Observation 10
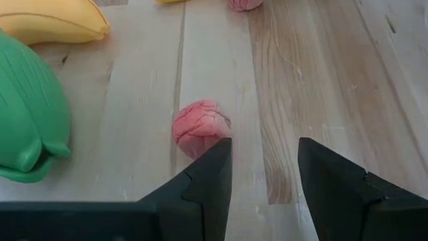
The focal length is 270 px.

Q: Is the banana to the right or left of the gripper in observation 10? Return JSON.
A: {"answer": "left"}
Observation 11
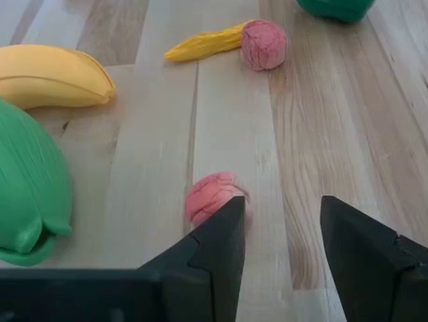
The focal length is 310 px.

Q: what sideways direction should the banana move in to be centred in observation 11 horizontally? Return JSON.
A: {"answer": "right"}
